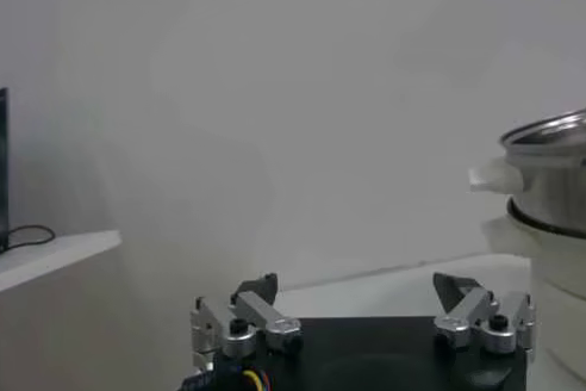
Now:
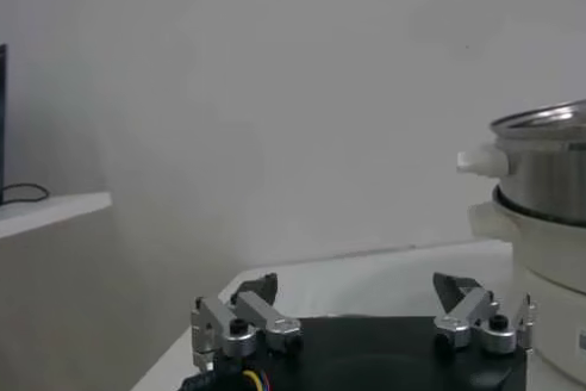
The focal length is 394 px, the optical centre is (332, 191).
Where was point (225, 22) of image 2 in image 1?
[222, 51]
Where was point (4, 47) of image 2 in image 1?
[4, 90]
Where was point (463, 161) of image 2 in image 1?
[477, 179]
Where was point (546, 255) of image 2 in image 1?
[567, 270]
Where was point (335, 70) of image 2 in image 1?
[334, 92]
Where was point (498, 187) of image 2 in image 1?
[512, 201]
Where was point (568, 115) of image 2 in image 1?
[575, 123]
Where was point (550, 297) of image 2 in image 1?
[576, 312]
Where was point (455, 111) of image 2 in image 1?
[456, 125]
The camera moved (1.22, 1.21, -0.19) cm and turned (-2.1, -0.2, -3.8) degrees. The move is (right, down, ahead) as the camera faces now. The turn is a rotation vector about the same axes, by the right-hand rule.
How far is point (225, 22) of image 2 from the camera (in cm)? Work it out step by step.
Match in image 1: (222, 51)
Lens distortion: small
Corrected for the turn = (222, 51) rotated by (2.1, 0.2, 3.8) degrees = (232, 28)
Parallax in x = 232 - 225 = 7 px, too small to triangulate
Depth by eye ≈ 66.0 cm
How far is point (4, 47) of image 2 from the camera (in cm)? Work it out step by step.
Match in image 1: (4, 90)
Lens distortion: small
Corrected for the turn = (4, 90) rotated by (2.1, 0.2, 3.8) degrees = (11, 53)
Parallax in x = 11 - 4 = 7 px, too small to triangulate
Depth by eye ≈ 62.8 cm
